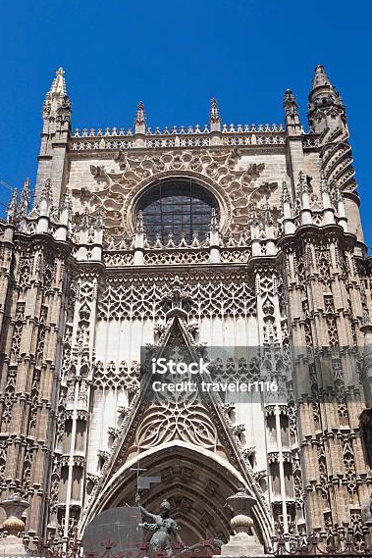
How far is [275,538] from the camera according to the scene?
1311 centimetres

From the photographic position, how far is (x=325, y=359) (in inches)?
636

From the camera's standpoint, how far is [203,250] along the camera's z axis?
19464 mm

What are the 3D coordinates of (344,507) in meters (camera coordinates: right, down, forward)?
(3.17, 4.59, 14.35)

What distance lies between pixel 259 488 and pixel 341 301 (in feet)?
15.5

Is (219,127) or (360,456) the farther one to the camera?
(219,127)

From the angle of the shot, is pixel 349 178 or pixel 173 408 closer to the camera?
pixel 173 408

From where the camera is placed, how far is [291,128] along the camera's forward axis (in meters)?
21.8

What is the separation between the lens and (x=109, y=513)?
50.7 ft

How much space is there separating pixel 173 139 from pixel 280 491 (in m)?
11.7

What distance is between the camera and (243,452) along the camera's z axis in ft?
52.9

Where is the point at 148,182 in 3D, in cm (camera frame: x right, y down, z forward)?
(-113, -292, 2162)

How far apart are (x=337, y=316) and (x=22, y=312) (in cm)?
753

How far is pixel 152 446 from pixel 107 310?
12.9 ft

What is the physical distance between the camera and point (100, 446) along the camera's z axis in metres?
16.7

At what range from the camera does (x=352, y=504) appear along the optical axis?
47.3 feet

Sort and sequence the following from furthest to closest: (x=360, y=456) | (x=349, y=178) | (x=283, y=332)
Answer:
(x=349, y=178) → (x=283, y=332) → (x=360, y=456)

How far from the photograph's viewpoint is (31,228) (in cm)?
1865

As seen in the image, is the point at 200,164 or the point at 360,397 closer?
the point at 360,397

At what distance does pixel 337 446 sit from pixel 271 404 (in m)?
1.98

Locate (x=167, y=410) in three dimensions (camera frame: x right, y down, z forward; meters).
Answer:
(-0.45, 3.15, 17.08)

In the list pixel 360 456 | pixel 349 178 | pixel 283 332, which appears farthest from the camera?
pixel 349 178

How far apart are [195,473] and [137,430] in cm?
169
